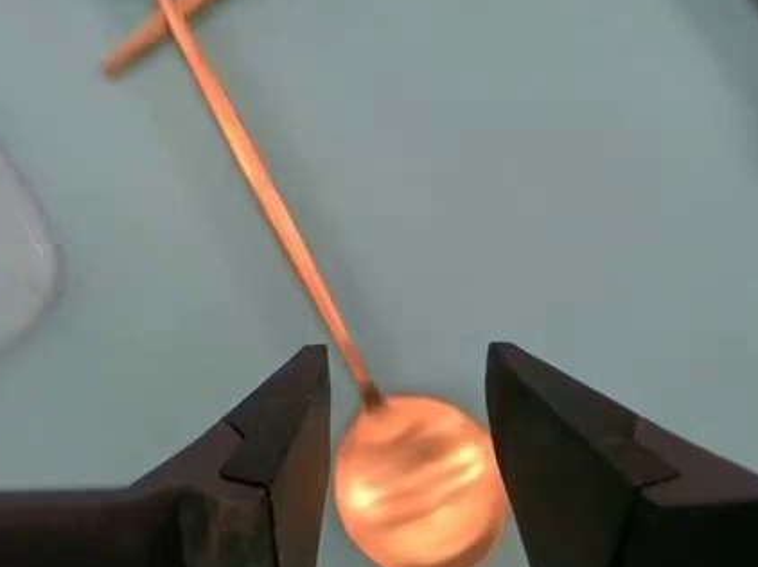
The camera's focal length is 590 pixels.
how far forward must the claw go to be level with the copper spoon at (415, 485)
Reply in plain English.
Ignoring sideways offset, the copper spoon at (415, 485) is ahead of the fingertips along the gripper's pointing direction by 1.8 inches.

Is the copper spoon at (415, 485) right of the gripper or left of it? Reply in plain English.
From the hand's current position, the copper spoon at (415, 485) is to the right.

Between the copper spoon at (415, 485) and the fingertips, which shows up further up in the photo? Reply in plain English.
The fingertips are further up in the photo.

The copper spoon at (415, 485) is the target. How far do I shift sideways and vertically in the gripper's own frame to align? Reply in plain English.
To line the gripper up with the copper spoon at (415, 485) in its own frame, it should move 0.4 inches right and 2.5 inches down.

